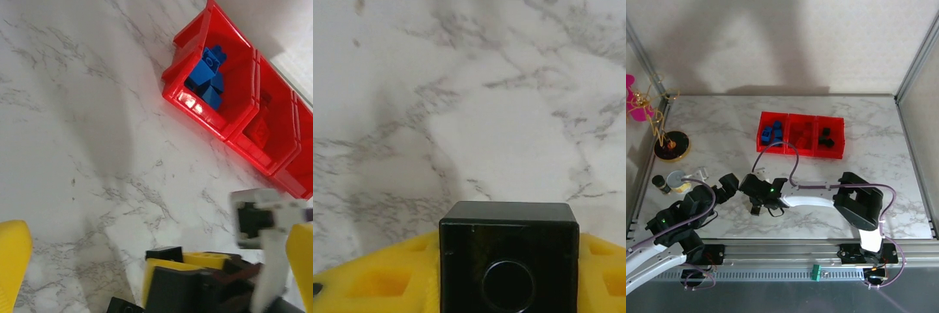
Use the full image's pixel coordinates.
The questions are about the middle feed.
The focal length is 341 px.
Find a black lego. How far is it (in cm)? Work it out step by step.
Pixel: (509, 243)
Edges: (440, 262), (578, 262)
Size in the image = 578 - 440 = 138 px
Real size ~ 3.1 cm
Depth = focal length * real size / size in the image = 341 * 3.1 / 138 = 7.7 cm
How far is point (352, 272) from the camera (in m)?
0.07
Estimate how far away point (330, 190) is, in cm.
13.7
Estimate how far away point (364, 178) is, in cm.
13.5
